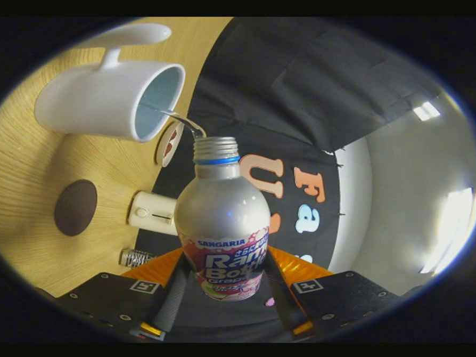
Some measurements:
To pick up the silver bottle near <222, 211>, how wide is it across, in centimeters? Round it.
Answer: 6 centimeters.
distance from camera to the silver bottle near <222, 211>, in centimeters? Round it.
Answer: 9 centimeters.
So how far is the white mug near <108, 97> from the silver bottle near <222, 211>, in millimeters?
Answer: 94 millimeters.
